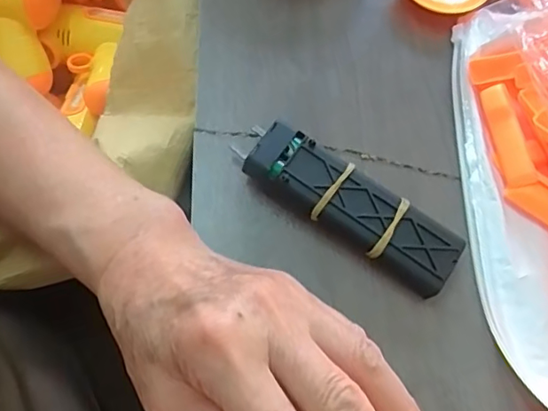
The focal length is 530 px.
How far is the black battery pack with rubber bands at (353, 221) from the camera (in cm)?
26.6
